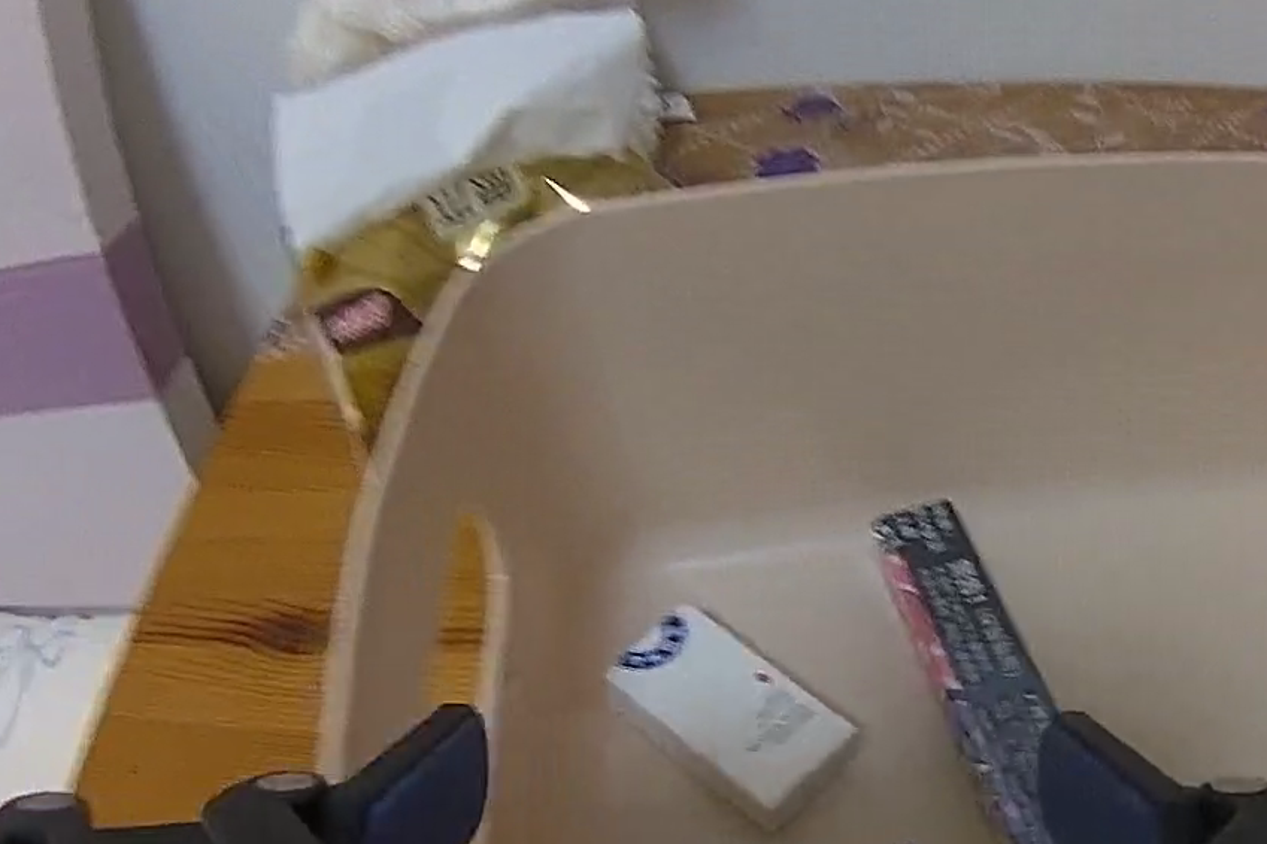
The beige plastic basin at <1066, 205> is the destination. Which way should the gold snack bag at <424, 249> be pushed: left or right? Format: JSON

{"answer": "right"}

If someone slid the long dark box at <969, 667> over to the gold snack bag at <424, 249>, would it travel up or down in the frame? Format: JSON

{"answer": "up"}

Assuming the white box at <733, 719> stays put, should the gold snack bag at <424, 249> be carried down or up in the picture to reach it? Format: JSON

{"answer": "down"}

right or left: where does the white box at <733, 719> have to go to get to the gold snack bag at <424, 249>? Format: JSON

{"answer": "left"}

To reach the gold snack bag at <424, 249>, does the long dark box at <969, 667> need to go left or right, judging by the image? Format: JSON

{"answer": "left"}

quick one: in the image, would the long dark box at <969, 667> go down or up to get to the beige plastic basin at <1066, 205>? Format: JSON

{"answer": "up"}

